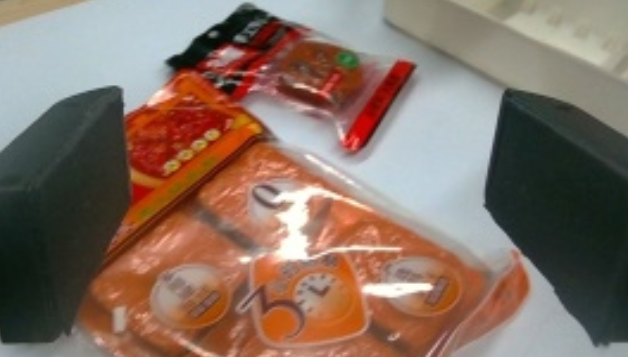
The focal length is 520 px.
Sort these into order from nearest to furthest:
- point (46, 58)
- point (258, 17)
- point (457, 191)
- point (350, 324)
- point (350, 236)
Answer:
point (350, 324) → point (350, 236) → point (457, 191) → point (46, 58) → point (258, 17)

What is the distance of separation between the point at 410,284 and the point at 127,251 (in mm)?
135

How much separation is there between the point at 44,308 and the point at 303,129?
0.275m

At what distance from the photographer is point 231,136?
0.313 metres

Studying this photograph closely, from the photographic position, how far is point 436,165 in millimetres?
339

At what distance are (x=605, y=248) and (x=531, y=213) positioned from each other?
0.053 ft

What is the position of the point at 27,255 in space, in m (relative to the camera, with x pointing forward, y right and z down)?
(0.069, -0.040, 0.011)

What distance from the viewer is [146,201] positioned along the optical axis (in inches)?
10.81

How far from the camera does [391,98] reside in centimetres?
36.1

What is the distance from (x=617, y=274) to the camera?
79 mm

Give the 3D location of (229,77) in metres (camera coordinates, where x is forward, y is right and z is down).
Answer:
(0.354, -0.059, -0.071)

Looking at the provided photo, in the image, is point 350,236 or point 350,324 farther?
point 350,236

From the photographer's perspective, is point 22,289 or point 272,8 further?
point 272,8

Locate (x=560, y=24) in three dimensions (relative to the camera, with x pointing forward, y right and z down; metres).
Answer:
(0.460, 0.216, -0.136)

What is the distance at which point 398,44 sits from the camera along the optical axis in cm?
43.1

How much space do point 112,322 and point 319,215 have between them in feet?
0.367

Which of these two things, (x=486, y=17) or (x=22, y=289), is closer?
(x=22, y=289)

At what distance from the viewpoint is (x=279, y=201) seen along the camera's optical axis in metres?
0.275

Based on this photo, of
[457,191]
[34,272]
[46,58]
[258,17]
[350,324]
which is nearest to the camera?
[34,272]

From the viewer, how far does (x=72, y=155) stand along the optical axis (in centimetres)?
7.8

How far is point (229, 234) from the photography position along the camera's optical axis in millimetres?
258

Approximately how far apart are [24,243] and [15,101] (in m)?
0.308

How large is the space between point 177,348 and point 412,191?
6.60 inches
